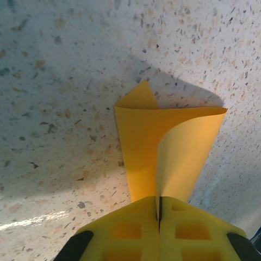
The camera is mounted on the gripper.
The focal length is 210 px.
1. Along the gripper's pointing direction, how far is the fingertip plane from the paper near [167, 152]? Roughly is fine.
Approximately 3 centimeters.
